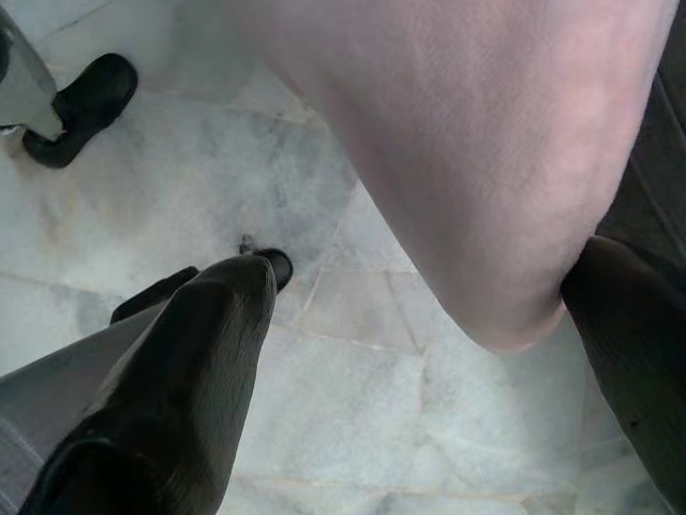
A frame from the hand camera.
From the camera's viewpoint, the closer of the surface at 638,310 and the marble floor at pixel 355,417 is the surface at 638,310.
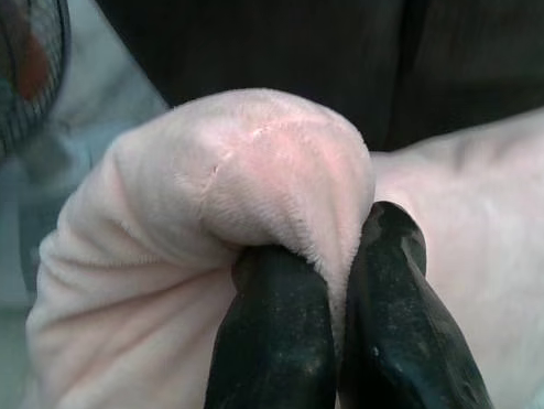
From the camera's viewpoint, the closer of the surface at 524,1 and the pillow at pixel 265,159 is the pillow at pixel 265,159.
